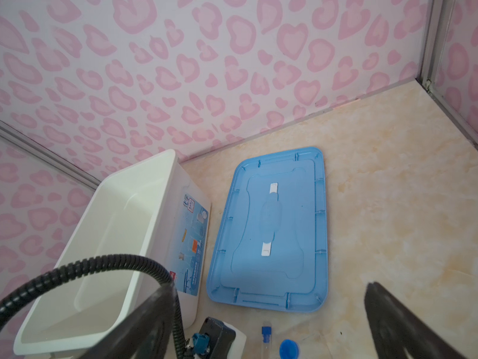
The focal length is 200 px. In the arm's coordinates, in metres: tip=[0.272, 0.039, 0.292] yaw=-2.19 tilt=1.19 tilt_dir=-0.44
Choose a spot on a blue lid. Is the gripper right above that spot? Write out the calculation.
Blue lid: at (269, 261)
Where the gripper would land: (343, 334)
Error right in the picture: about -0.112 m
Error up in the picture: about 0.114 m
Picture right, in the arm's axes = (cos(yaw), sin(yaw)) = (cos(-2.19), sin(-2.19)) = (-0.580, -0.814)
Picture up, in the arm's axes = (-sin(yaw), cos(yaw)) = (0.814, -0.580)
Move = error right * picture right + error up * picture up = -0.112 * (-0.580, -0.814) + 0.114 * (0.814, -0.580) = (0.158, 0.025) m
Target = tip + move = (0.272, 0.039) + (0.158, 0.025) = (0.430, 0.064) m
Length of the move = sqrt(0.158^2 + 0.025^2) = 0.160 m
Lined up (within 0.02 m)? 0.160 >= 0.02, so no
